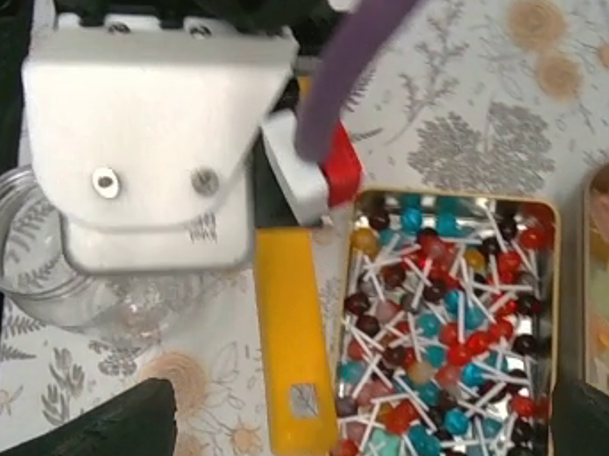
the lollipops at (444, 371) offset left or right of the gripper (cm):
4.3 to the right
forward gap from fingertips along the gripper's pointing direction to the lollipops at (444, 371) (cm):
14.7
